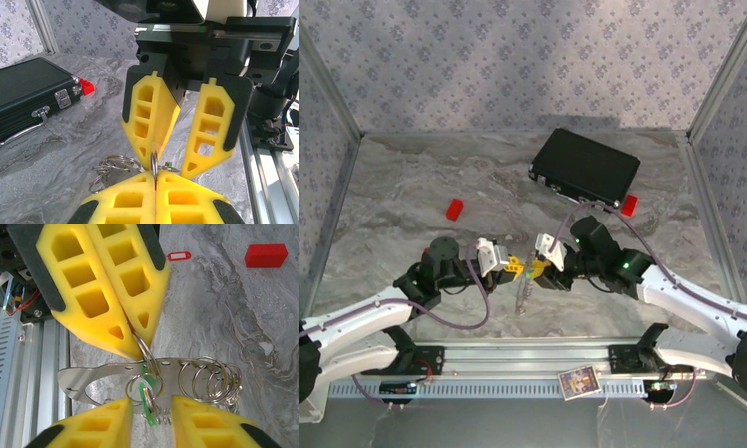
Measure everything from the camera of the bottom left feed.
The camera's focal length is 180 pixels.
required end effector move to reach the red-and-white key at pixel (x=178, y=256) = right by 2.4 in; up by 2.4 in; forward by 13.6 in
